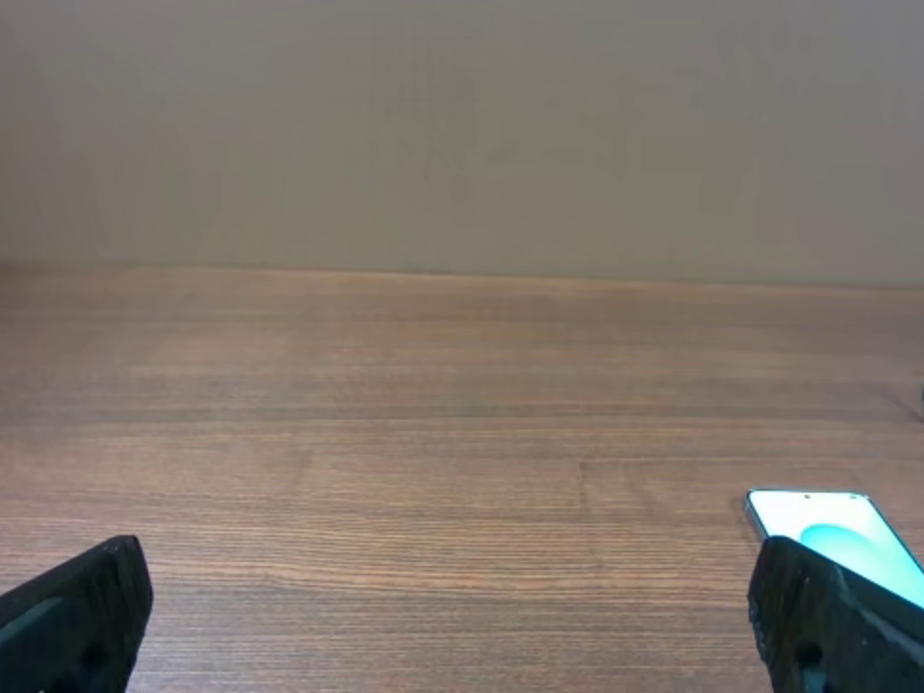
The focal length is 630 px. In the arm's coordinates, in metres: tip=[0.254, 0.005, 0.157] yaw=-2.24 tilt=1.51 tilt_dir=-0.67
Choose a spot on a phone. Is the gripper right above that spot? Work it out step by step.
Phone: at (830, 520)
Going straight down, the gripper lands: below the image
Error right in the image ≈ 0.208 m
Error up in the image ≈ 0.180 m
Image right, in the arm's axes = (cos(yaw), sin(yaw)) = (cos(-2.24), sin(-2.24)) = (-0.620, -0.784)
Image up, in the arm's axes = (-sin(yaw), cos(yaw)) = (0.784, -0.620)
Move = error right × image right + error up × image up = 0.208 × (-0.620, -0.784) + 0.180 × (0.784, -0.620) = (0.012, -0.275) m
New position = tip + move = (0.254, 0.005) + (0.012, -0.275) = (0.266, -0.270) m
Distance to move = √(0.012² + (-0.275)²) = 0.275 m
Lined up (within 0.02 m)? 0.275 ≥ 0.02, so no
